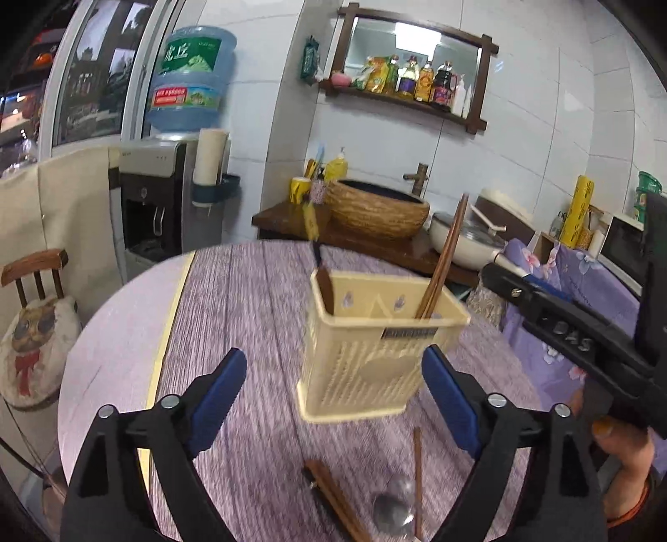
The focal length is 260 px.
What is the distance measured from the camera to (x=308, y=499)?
0.567 ft

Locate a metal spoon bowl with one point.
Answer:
(394,504)

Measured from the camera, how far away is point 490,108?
2.708 feet

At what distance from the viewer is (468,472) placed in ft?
0.68

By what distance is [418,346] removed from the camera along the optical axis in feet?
0.69

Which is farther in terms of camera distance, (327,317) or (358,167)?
(358,167)

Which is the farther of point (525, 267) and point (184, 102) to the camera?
point (525, 267)

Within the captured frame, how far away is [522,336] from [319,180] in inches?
38.82

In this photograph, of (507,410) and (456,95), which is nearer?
(507,410)

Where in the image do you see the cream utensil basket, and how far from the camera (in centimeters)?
(375, 355), 20.4 centimeters

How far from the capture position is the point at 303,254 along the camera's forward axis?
61.6cm

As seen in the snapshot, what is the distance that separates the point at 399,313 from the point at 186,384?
0.26 metres

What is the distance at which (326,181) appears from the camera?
1.04 m

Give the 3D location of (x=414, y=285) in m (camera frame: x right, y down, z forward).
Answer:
(0.084, 0.006, 0.262)

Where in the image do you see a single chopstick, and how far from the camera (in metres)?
[417,479], 0.201 metres

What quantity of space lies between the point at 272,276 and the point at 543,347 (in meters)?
0.97

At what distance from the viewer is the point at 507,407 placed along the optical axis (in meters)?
0.07

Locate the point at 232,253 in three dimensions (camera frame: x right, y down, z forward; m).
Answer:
(-0.230, -0.060, 0.547)

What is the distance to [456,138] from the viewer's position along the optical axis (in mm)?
943

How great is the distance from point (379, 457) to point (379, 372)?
0.353ft

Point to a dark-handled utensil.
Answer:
(322,271)
